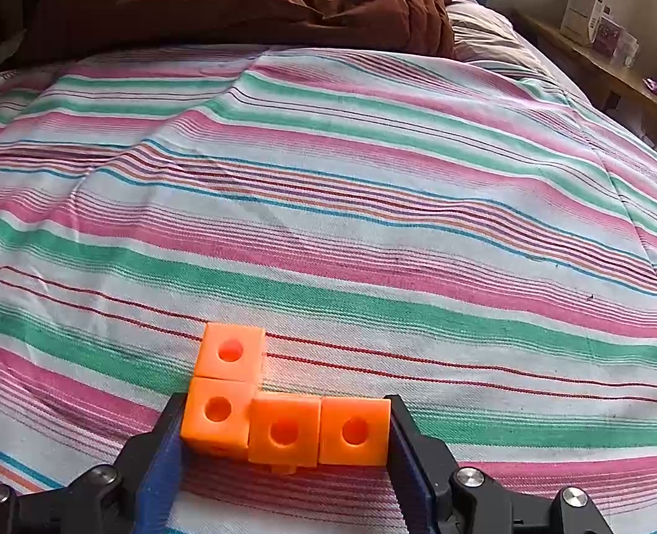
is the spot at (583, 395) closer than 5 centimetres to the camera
No

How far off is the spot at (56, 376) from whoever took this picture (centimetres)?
Roughly 11.0 centimetres.

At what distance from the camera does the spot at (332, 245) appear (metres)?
I'd estimate 0.171 metres.

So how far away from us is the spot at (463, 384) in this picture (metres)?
Close to 0.134 metres.

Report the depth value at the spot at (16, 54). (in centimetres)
It's 30.0 centimetres away.

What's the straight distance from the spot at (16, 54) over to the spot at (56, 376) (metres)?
I'd say 0.470 metres.

